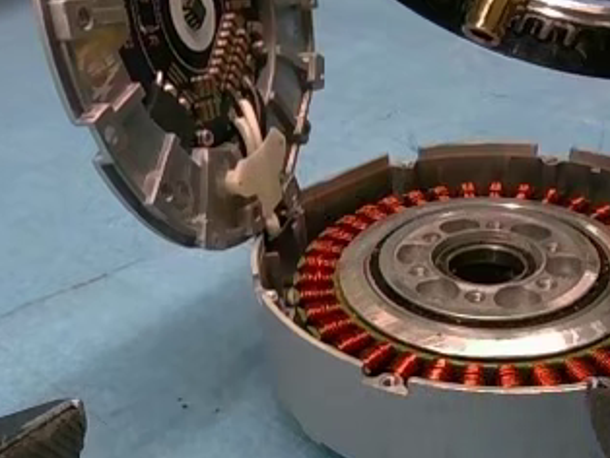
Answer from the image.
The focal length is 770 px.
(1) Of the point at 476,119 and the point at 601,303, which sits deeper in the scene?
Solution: the point at 476,119
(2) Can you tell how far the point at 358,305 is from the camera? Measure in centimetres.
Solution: 14.7 cm
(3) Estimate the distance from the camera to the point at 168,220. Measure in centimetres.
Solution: 13.3 cm
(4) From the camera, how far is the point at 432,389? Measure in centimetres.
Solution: 11.7 cm
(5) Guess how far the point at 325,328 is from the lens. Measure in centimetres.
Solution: 14.2 cm
